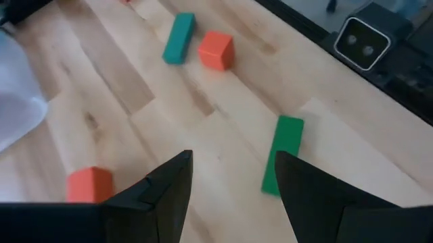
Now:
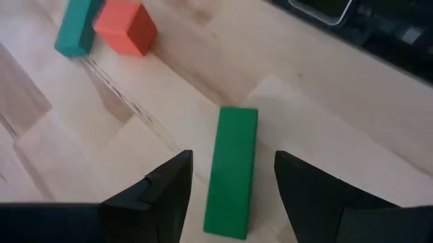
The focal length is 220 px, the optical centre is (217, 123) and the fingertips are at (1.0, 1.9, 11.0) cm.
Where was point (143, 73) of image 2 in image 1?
[223, 83]
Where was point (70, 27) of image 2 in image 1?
[174, 44]
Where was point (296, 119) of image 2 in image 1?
[330, 130]
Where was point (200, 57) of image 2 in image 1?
[265, 78]
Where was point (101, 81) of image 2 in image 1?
[192, 85]
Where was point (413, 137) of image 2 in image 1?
[409, 155]
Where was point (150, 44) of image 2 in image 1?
[230, 64]
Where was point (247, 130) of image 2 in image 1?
[297, 132]
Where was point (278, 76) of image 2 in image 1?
[320, 99]
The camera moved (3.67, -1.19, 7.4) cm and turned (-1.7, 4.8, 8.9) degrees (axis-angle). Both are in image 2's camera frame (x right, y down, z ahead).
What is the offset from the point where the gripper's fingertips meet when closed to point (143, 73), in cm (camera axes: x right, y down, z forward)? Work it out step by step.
In image 1: (223, 83)
Lens distortion: small
Corrected for the turn = (223, 83) rotated by (1.7, -4.8, -8.9) degrees = (198, 77)
Shift in x = 198 − 143 = 55 px
Pixels from centre = 198 − 217 = -19 px
Depth = (focal length × move right − pixels from centre × move ahead) ÷ shift = (220 × 3.67 − (-19) × 7.4) ÷ 55 = (807.4 − (-140.6)) ÷ 55 = 948 ÷ 55 = 17.2 cm
Right of the camera = (x − centre x) × depth ÷ focal length = (143 − 217) × 17.2 ÷ 220 = -5.8 cm
Down from the camera = (y − centre y) × depth ÷ focal length = (73 − 123) × 17.2 ÷ 220 = -3.9 cm
From the fingertips = (right, down, depth) − fingertips = (-5.8, -3.9, 17.2) − (1.0, 1.9, 11.0) = (-6.8, -5.8, 6.2) cm
Between the fingers? no
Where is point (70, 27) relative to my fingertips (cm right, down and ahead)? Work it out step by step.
In image 1: (174, 44)
Lens distortion: small
Corrected for the turn = (174, 44) rotated by (1.7, -4.8, -8.9) degrees = (141, 44)
Shift in x = 141 − 70 = 71 px
Pixels from centre = 141 − 217 = -76 px
Depth = (focal length × move right − pixels from centre × move ahead) ÷ shift = (220 × 3.67 − (-76) × 7.4) ÷ 71 = (807.4 − (-562.4)) ÷ 71 = 1369.8 ÷ 71 = 19.3 cm
Right of the camera ≈ -13.1 cm
Down from the camera ≈ -8.6 cm
From the fingertips = (right, down, depth) − fingertips = (-13.1, -8.6, 19.3) − (1.0, 1.9, 11.0) = (-14.1, -10.5, 8.3) cm
Between the fingers? no
